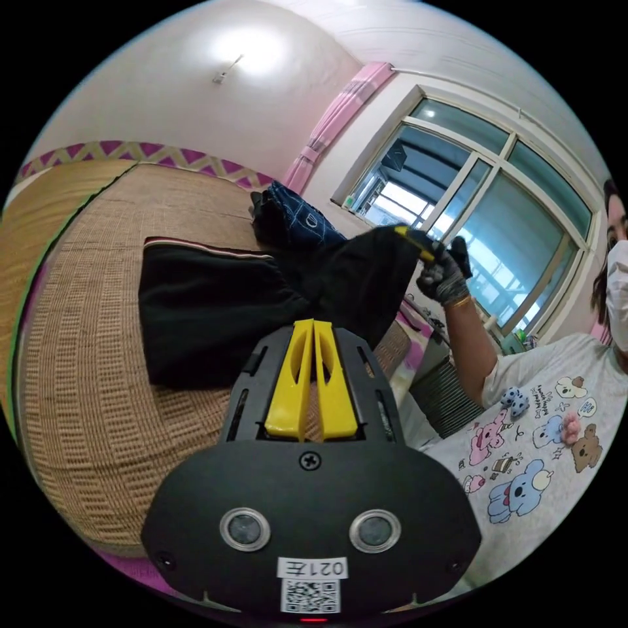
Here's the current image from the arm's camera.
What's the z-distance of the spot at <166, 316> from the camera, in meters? 0.198 meters
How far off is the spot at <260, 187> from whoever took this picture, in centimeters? 169.6 centimeters
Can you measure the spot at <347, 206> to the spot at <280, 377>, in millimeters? 1779 millimeters
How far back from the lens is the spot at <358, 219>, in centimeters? 139.0 centimeters
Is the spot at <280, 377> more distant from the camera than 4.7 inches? No
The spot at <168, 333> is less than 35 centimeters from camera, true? Yes
